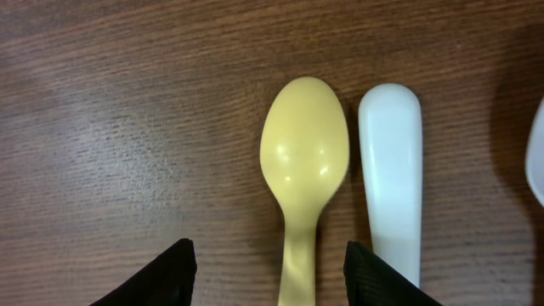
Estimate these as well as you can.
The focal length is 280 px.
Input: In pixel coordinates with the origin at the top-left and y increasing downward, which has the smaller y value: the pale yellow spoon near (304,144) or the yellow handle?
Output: The pale yellow spoon.
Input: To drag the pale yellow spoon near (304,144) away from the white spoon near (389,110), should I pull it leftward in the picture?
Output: Yes.
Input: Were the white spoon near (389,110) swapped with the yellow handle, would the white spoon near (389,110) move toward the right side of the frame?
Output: No.
